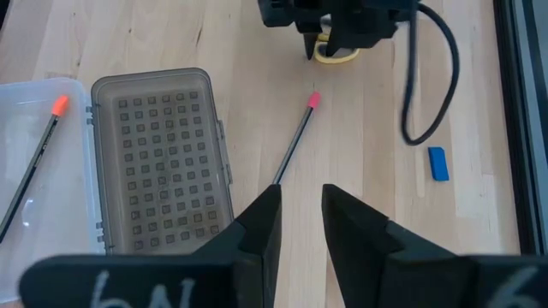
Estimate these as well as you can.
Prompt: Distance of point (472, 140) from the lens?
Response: 0.419 m

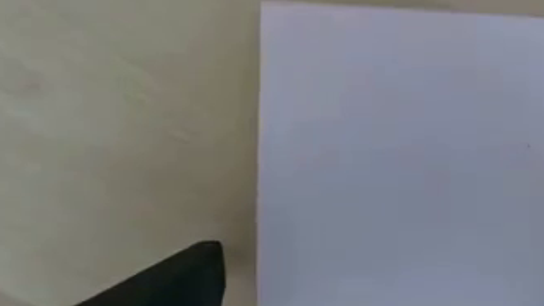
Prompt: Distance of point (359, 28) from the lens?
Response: 0.100 m

